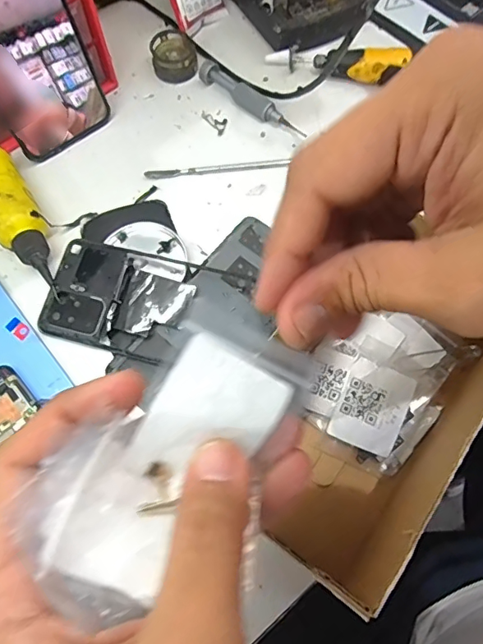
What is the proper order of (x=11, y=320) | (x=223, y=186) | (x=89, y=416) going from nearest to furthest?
(x=89, y=416)
(x=11, y=320)
(x=223, y=186)

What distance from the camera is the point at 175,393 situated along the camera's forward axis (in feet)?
0.54

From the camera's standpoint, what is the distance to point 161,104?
425 mm

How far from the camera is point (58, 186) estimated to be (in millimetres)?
391

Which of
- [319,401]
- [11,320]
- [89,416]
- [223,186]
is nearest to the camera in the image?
[89,416]

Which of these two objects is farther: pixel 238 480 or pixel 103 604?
pixel 238 480

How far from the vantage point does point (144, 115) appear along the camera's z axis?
0.42 meters

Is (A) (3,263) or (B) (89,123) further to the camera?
(B) (89,123)

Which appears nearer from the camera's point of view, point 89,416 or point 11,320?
point 89,416

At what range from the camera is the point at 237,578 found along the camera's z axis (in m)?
0.13

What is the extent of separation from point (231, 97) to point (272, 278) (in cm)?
31.2

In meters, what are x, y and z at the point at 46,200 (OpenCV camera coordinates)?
(-0.152, -0.094, 0.383)

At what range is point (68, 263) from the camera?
35.0 centimetres

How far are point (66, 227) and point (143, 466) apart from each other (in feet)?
0.85

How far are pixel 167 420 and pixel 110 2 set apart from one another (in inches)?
18.69

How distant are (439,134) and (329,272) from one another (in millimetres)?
52

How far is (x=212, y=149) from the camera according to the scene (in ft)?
1.31

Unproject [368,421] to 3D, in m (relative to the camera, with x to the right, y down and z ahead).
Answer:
(0.075, 0.059, 0.290)

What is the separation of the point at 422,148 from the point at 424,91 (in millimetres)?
14

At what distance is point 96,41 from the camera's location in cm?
39.5

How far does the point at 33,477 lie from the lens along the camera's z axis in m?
0.15

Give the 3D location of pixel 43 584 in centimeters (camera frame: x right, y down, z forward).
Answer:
(-5.1, 6.8, 12.8)

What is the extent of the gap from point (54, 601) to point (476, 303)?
137 mm
